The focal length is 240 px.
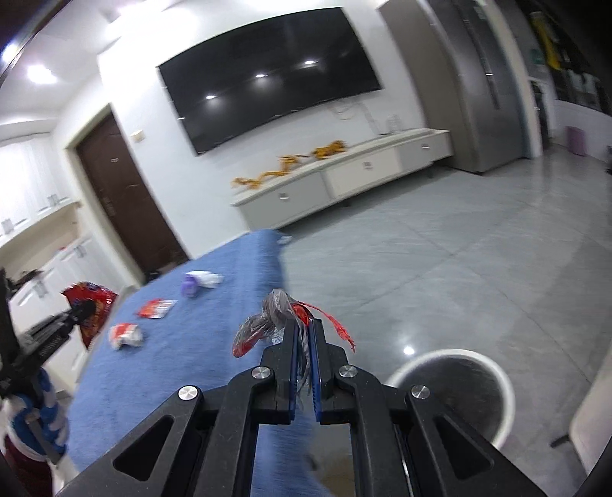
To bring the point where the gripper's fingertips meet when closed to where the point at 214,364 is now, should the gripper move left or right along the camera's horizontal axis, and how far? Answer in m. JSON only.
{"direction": "left", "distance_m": 0.119}

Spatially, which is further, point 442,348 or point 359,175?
point 359,175

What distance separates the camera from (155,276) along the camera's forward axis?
2154 mm

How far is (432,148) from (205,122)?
5.710 feet

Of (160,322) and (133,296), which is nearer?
(160,322)

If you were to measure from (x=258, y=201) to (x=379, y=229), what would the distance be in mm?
786

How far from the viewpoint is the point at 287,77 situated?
4.185ft

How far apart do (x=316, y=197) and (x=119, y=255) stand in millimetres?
2230

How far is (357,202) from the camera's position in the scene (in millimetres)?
1745

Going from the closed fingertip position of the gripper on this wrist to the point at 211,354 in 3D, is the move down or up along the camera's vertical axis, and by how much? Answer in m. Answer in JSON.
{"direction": "down", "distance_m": 0.088}

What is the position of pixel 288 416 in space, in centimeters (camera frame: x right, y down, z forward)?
(-0.5, 5.0, 6.7)

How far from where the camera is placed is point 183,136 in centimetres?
138.4

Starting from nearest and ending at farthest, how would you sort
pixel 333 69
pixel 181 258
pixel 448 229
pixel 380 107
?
pixel 448 229, pixel 333 69, pixel 380 107, pixel 181 258

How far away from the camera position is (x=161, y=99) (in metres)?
1.187

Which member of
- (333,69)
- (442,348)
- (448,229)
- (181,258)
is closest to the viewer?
(442,348)

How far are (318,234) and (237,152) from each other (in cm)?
85.6

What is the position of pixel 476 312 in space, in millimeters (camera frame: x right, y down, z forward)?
(605, 158, 644)

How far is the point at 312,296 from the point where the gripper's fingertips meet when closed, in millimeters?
948

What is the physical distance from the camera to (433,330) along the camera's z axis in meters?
0.676

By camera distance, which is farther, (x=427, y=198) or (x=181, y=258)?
(x=181, y=258)

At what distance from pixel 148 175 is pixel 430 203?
2.074 metres

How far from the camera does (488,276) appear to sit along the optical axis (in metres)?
0.726

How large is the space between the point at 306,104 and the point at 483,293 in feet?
5.262

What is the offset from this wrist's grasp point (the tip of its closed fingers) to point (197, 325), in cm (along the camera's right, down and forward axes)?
(-18.4, 6.6, 24.0)

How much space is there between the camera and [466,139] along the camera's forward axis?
1320 mm

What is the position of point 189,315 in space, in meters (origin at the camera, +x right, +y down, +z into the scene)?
(-0.217, 0.093, 0.406)

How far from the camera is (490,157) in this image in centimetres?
129.7
